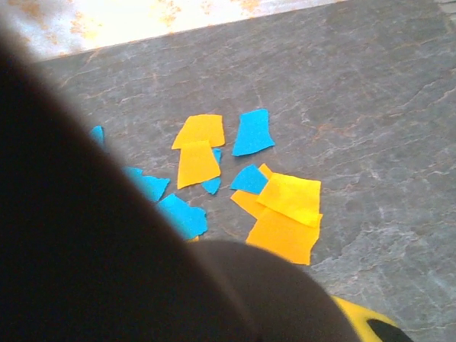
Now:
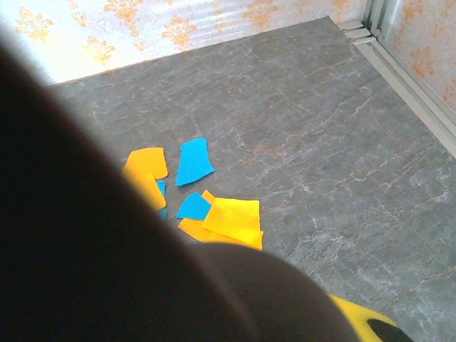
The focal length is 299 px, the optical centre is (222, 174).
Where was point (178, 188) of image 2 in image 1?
[234, 158]
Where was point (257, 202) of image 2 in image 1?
[318, 183]
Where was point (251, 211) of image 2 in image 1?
[310, 191]
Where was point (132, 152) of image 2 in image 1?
[189, 117]
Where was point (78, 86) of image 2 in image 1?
[141, 47]
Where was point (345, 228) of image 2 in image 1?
[418, 224]
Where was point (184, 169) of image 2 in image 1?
[242, 140]
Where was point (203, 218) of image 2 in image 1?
[258, 193]
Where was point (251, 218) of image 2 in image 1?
[310, 198]
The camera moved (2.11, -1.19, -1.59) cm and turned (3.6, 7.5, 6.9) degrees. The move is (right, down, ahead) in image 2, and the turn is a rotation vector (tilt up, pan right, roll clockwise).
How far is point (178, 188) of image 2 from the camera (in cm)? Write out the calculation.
Match in image 1: (234, 158)
Lens distortion: small
Corrected for the turn = (234, 158) rotated by (-3.6, -7.5, -6.9) degrees = (194, 178)
Shift in x = 194 − 178 = 16 px
Pixels from centre = 194 − 222 = -28 px
Depth = (focal length × move right − pixels from centre × move ahead) ÷ shift = (299 × 2.11 − (-28) × (-1.59)) ÷ 16 = (630.89 − 44.52) ÷ 16 = 586.37 ÷ 16 = 36.6 cm
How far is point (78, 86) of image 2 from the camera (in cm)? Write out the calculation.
Match in image 1: (141, 47)
Lens distortion: small
Corrected for the turn = (141, 47) rotated by (-3.6, -7.5, -6.9) degrees = (86, 76)
Shift in y = 76 − 86 = -10 px
Pixels from centre = 76 − 174 = -98 px
Depth = (focal length × move down − pixels from centre × move ahead) ÷ shift = (299 × (-1.19) − (-98) × (-1.59)) ÷ (-10) = (-355.81 − 155.82) ÷ (-10) = -511.63 ÷ (-10) = 51.2 cm
